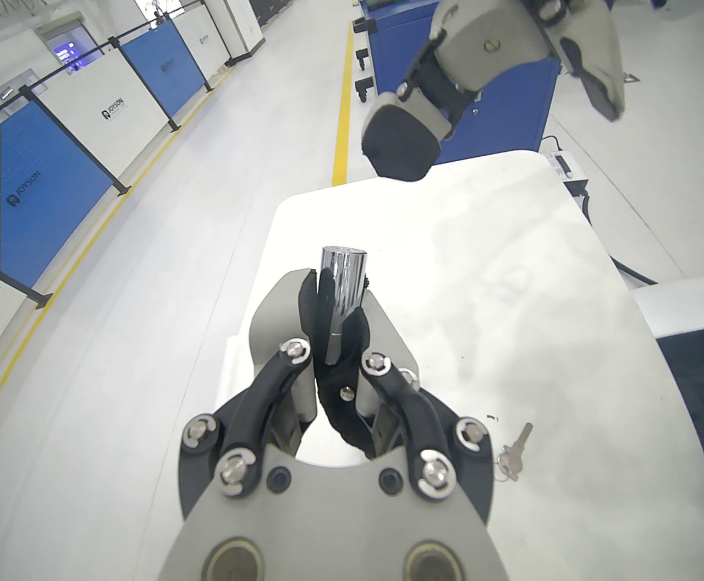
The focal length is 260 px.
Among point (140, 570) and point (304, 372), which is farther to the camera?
point (140, 570)

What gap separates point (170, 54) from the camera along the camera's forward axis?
3454 mm

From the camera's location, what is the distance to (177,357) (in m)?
1.312

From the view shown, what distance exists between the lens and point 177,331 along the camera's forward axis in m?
1.409

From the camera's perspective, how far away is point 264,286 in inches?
20.80

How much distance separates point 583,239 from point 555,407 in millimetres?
272

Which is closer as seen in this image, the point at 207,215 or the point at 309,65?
the point at 207,215

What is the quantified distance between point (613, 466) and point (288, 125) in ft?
9.816

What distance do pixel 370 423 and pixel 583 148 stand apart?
1952 mm

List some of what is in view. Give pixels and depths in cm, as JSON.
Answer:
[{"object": "lock cylinder", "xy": [344, 286], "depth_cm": 11.2}]

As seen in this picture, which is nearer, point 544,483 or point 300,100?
point 544,483

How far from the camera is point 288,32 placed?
16.815ft

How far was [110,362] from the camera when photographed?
4.707ft

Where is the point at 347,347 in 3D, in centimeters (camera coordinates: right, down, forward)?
(0.4, 2.2, 11.1)

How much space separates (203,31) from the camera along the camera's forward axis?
406.4cm

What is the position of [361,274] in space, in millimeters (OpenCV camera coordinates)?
(10, -9, 114)

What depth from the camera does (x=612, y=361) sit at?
0.294 meters

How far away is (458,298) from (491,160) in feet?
1.164
